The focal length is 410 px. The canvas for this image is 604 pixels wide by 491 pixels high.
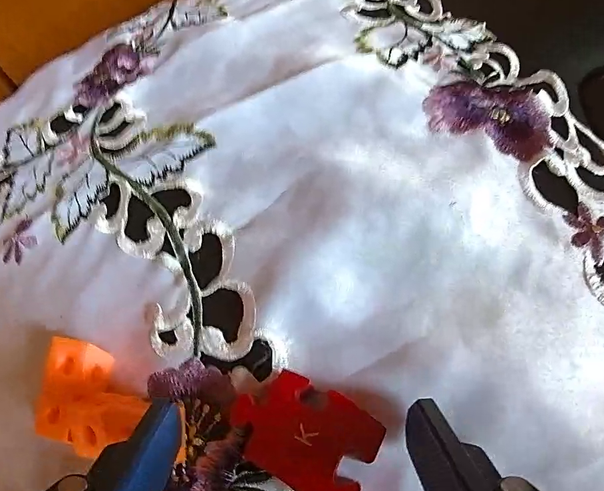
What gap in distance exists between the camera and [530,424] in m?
0.109

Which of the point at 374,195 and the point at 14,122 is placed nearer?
the point at 374,195

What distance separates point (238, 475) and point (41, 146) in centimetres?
22.5

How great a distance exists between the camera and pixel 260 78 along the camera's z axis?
0.663 feet

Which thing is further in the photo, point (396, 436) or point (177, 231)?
point (177, 231)

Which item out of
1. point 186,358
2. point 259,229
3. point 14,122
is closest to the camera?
point 186,358

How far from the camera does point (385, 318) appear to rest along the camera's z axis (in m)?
0.137

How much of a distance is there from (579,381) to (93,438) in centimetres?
16.9

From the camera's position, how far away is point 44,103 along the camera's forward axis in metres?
0.238

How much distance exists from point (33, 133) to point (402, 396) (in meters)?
0.268

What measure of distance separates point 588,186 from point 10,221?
0.975 ft

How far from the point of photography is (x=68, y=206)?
0.616ft

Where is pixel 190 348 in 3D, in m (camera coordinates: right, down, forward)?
(-0.041, 0.037, 0.143)

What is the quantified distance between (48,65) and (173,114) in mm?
174

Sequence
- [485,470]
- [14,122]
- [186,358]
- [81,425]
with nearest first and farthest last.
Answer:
[485,470] → [81,425] → [186,358] → [14,122]

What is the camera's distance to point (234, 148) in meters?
0.183

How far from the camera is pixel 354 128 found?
17.7 centimetres

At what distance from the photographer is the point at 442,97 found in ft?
0.586

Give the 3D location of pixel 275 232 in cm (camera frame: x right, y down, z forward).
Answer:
(-1.0, -0.5, 15.9)

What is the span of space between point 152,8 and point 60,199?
185 millimetres

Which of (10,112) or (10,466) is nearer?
(10,466)

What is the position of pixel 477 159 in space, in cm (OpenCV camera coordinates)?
(7.4, -3.8, 16.0)

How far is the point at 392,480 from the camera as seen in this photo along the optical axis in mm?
110
